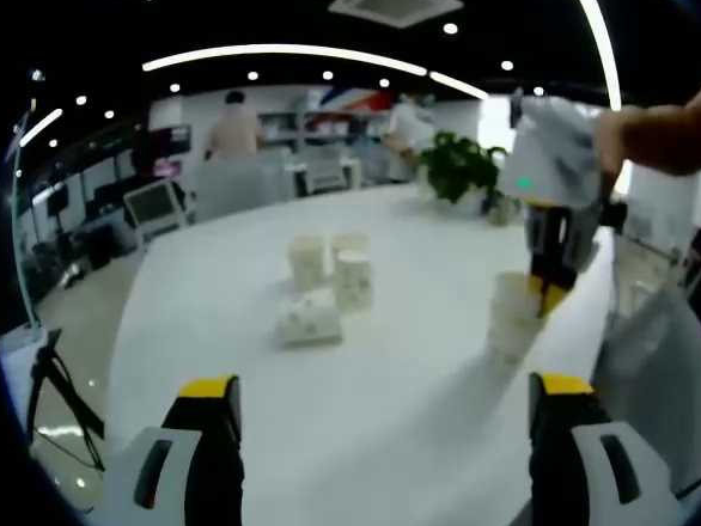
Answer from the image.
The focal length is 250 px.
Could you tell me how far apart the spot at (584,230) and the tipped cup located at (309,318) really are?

~31.0 cm

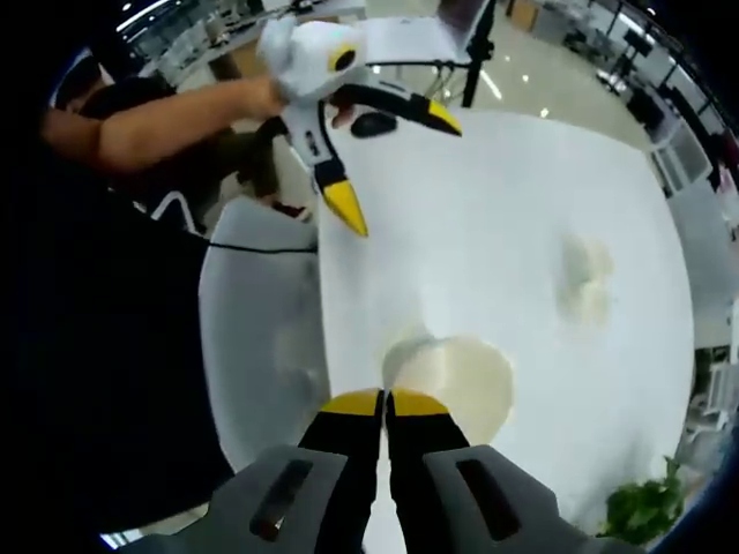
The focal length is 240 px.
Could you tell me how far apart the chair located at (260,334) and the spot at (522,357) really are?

~40.0 cm

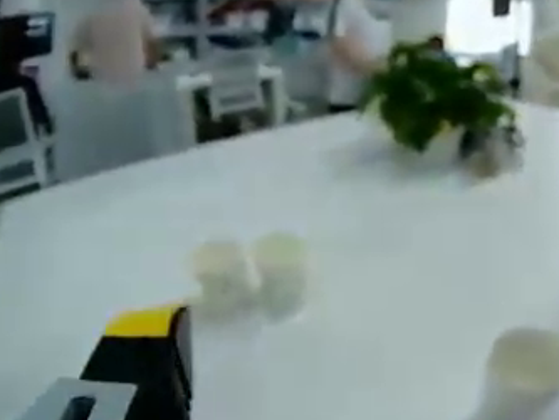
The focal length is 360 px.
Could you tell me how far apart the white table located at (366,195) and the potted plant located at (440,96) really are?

~27.3 cm

